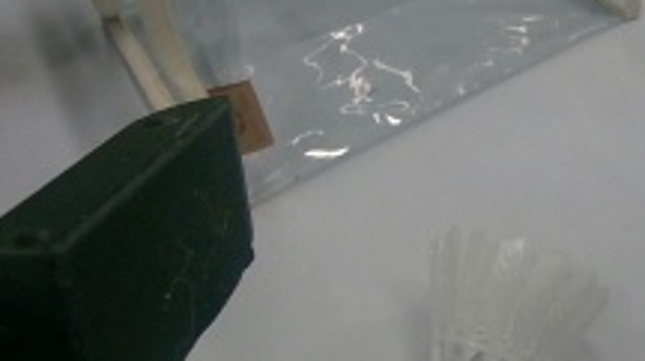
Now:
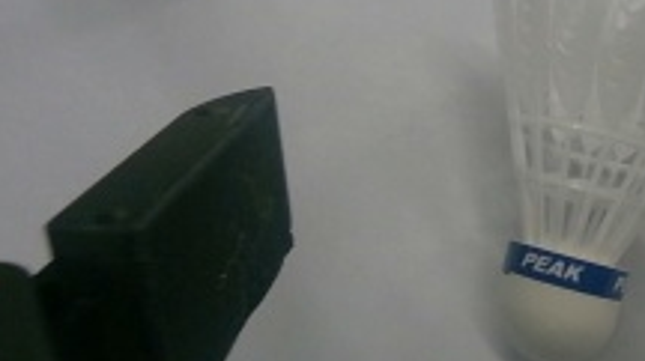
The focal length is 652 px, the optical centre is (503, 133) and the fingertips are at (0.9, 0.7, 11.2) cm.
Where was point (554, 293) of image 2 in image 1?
out of view
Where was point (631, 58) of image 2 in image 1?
[504, 301]
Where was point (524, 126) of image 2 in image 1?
[440, 342]
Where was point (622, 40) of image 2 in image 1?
[499, 289]
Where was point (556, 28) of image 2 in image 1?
[461, 278]
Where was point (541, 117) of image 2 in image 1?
[452, 336]
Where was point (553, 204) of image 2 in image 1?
out of view
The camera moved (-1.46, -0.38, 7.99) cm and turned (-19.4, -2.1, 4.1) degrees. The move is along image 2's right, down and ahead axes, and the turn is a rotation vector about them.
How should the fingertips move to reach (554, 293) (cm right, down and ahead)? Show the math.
Match in image 1: out of view, so can't triangulate
Depth by eye ≈ 12.5 cm
Right of the camera = (x − centre x) × depth ÷ focal length = (554 − 503) × 12.5 ÷ 652 = 1.0 cm
Down from the camera = (y − centre y) × depth ÷ focal length = (293 − 133) × 12.5 ÷ 652 = 3.1 cm
Offset = (right, down, depth) − fingertips = (1.0, 3.1, 12.5) − (0.9, 0.7, 11.2) = (0.1, 2.4, 1.3) cm
Between the fingers? no
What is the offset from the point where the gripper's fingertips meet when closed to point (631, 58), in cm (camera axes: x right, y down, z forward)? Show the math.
Match in image 1: (504, 301)
Lens distortion: small
Corrected for the turn = (504, 301) rotated by (19.4, 2.1, -4.1) degrees = (532, 75)
Disparity in x = 532 − 631 = -99 px
Pixels from centre = 532 − 503 = 29 px
Depth = (focal length × move right − pixels from centre × move ahead) ÷ disparity = (652 × (-1.46) − 29 × 7.99) ÷ (-99) = (-951.92 − 231.71) ÷ (-99) = -1183.63 ÷ (-99) = 12.0 cm
Right of the camera = (x − centre x) × depth ÷ focal length = (631 − 503) × 12.0 ÷ 652 = 2.4 cm
Down from the camera = (y − centre y) × depth ÷ focal length = (58 − 133) × 12.0 ÷ 652 = -1.4 cm
Offset = (right, down, depth) − fingertips = (2.4, -1.4, 12.0) − (0.9, 0.7, 11.2) = (1.5, -2.1, 0.8) cm
Between the fingers? maybe
